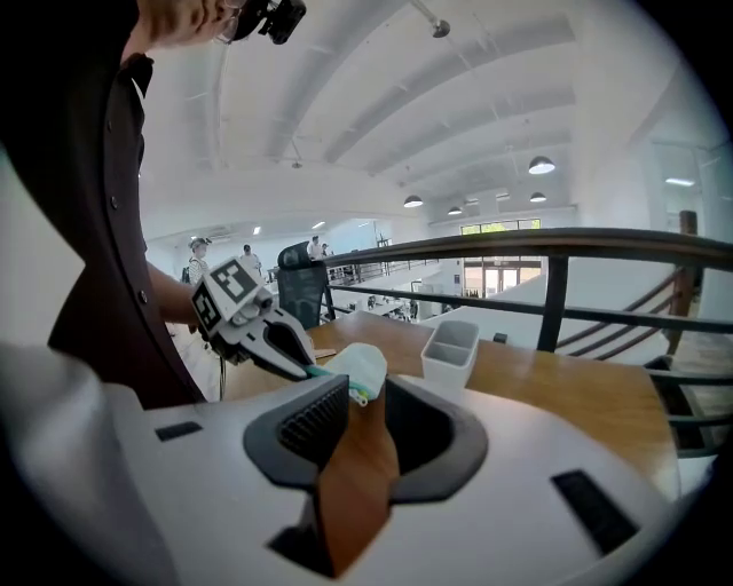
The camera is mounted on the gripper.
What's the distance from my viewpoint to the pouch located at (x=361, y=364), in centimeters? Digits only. 32.2
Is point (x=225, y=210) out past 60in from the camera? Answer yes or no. yes
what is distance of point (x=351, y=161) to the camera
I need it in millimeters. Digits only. 4179
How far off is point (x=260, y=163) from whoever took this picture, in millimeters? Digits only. 3116
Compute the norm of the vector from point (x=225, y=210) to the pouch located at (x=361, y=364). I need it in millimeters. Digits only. 4793
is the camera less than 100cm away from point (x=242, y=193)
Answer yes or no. no
